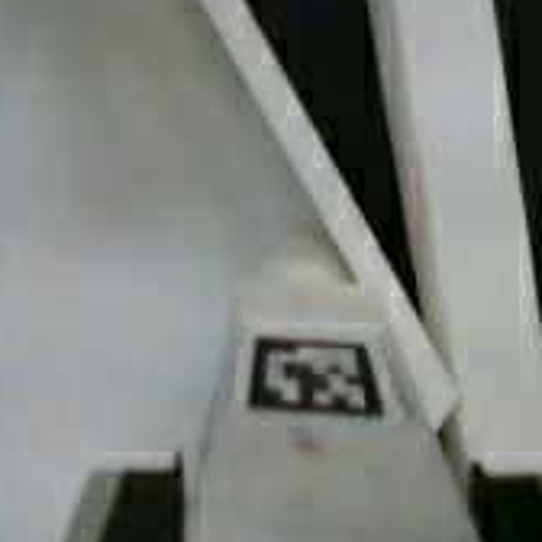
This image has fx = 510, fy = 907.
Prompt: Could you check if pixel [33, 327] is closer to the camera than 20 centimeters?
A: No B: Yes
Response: B

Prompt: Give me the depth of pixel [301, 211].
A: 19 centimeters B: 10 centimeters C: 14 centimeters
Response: C

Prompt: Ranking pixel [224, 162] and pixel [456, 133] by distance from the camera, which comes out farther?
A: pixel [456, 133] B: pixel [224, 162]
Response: B

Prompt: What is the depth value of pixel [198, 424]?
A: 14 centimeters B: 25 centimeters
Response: A

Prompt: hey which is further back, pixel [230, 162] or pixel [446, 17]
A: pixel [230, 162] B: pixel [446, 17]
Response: A

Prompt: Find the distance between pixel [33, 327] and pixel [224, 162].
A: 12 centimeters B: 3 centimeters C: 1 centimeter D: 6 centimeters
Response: D

